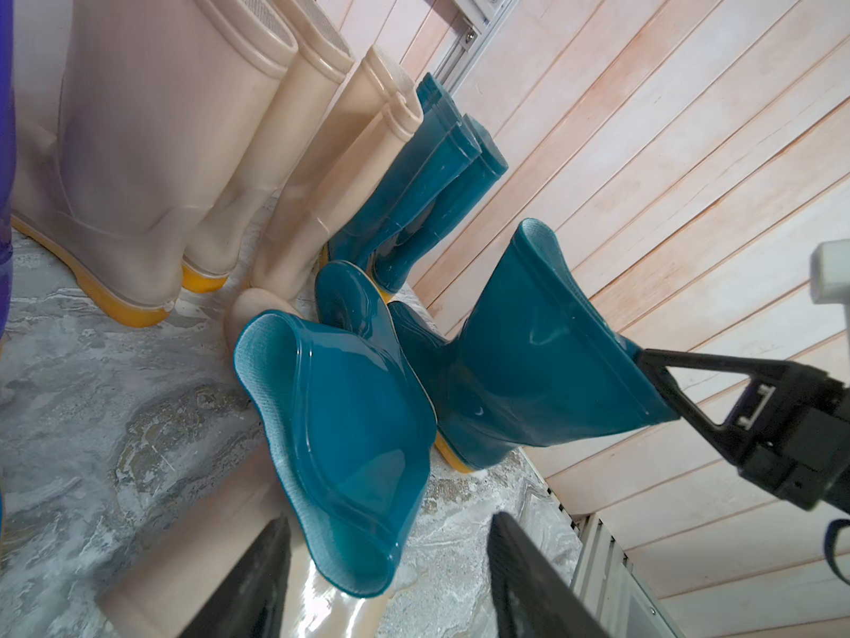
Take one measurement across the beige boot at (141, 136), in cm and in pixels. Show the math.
Real size ≈ 12.7 cm
Opposite edges: (61, 98), (227, 178)
Apparent size = √((227 − 61)² + (178 − 98)²) = 184 px
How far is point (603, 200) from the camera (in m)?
0.552
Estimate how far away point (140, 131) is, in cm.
21.9
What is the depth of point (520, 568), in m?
0.072
